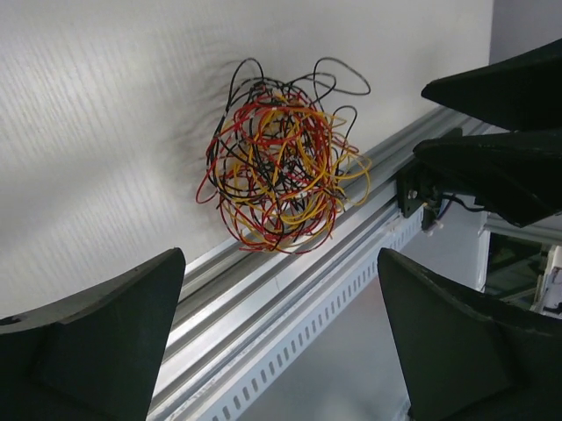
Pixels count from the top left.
Give the 3D distance separating the spot at (15, 250) and the spot at (307, 293). A rough figure will do.
255 mm.

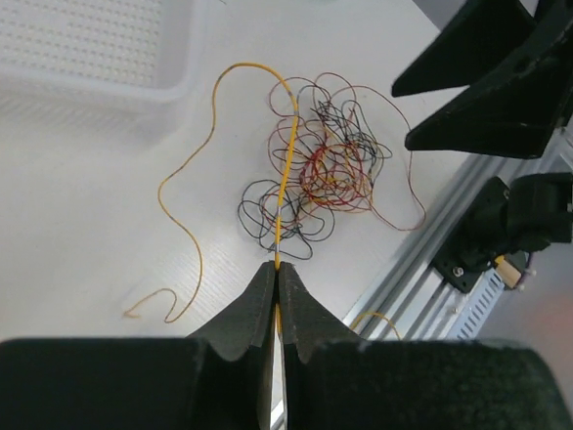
Give the 3D distance separating the spot at (42, 187) and the spot at (321, 212). A rough figure will do.
326 mm.

